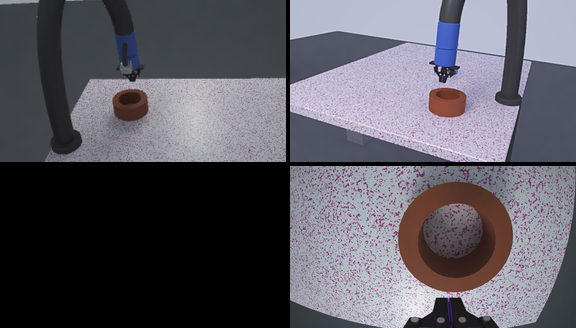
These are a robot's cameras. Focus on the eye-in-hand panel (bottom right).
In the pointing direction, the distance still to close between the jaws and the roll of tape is 3 inches.
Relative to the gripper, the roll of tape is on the right.
